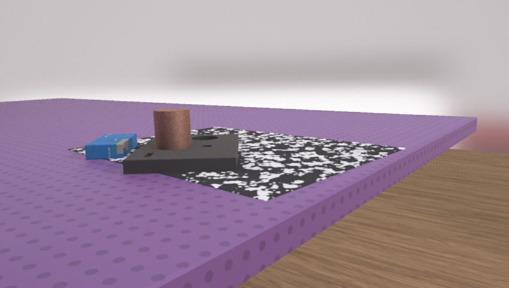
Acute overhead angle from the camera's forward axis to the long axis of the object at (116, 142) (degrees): 5
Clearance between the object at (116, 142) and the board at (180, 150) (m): 0.023
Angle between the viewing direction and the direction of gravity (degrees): 80
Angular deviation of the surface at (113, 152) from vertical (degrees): 0
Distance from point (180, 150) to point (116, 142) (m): 0.094
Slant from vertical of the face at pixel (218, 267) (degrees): 0
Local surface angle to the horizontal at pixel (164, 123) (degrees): 90
